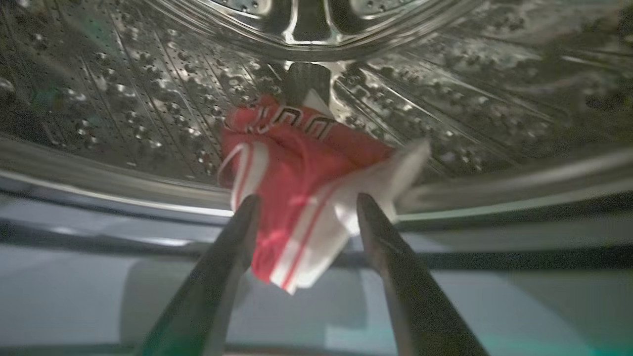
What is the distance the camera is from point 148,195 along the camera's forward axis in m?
0.149

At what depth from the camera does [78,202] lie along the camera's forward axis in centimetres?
13.8

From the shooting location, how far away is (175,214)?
0.153 metres

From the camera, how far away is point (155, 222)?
0.151 meters

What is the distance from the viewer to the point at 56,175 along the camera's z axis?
0.441ft

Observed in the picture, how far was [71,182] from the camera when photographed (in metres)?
0.137

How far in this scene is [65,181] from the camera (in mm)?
135

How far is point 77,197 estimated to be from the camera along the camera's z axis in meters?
0.137
